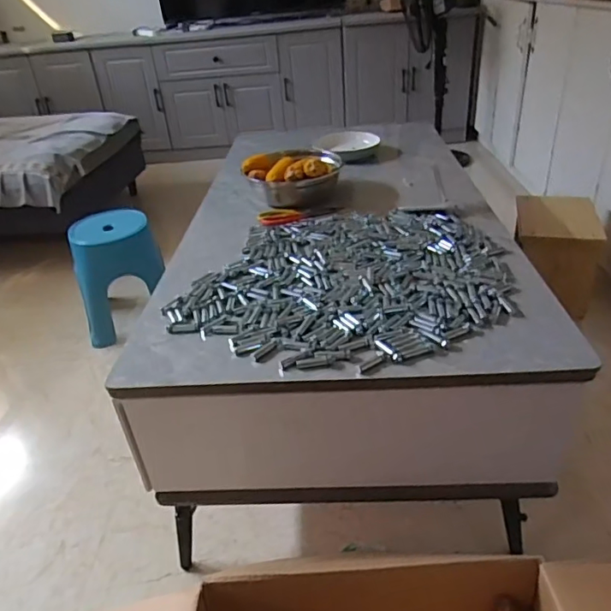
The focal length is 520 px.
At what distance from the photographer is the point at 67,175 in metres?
2.05

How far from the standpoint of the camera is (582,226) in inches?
59.15

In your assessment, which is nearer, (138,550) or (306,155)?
(138,550)

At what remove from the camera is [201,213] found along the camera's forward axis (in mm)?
1289

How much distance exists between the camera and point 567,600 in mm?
614

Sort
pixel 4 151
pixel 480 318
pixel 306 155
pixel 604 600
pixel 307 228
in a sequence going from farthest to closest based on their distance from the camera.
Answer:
pixel 4 151
pixel 306 155
pixel 307 228
pixel 480 318
pixel 604 600

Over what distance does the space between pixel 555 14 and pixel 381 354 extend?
6.244ft

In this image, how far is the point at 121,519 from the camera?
3.662ft

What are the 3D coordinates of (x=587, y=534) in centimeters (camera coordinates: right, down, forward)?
(53.8, 43.7, 99.3)

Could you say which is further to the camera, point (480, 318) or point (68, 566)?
point (68, 566)

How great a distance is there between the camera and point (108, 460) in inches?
50.06

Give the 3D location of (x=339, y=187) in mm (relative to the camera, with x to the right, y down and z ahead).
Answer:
(83, -288, 1272)

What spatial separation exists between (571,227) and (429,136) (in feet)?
4.72

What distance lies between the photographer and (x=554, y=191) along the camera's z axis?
212.1cm

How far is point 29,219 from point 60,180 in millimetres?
303

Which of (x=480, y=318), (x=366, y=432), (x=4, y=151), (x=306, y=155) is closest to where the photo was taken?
(x=480, y=318)

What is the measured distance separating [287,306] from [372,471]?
38.1 cm

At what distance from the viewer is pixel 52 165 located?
6.573ft

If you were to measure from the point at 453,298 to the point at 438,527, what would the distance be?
1.568 ft

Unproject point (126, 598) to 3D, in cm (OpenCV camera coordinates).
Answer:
(-33.3, 54.4, 96.7)

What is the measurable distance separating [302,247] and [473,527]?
0.64m

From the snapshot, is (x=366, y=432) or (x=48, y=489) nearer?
(x=366, y=432)

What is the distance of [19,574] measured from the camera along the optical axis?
3.400 ft
